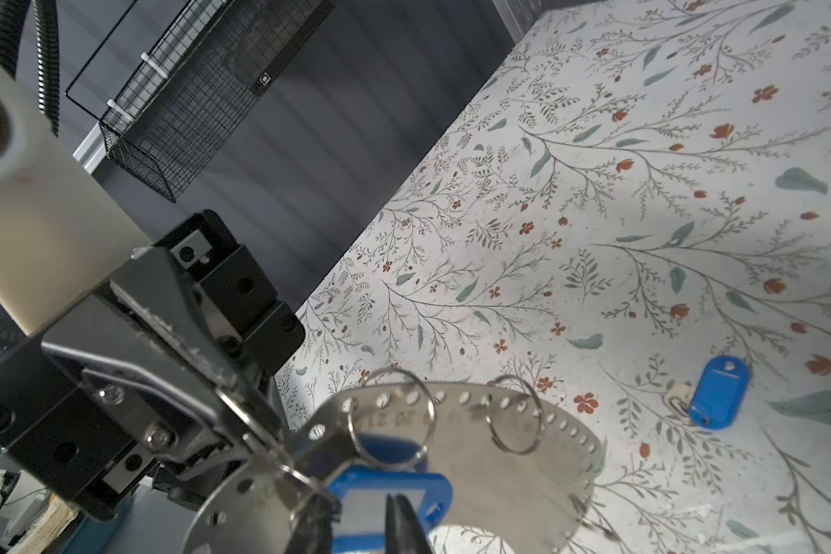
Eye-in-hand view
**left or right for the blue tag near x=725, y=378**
right

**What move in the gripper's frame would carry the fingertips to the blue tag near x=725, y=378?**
Right: 23.8 centimetres, down: 8.3 centimetres and forward: 14.5 centimetres

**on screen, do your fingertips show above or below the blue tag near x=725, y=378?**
Below

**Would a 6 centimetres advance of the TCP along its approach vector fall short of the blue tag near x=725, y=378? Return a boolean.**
True

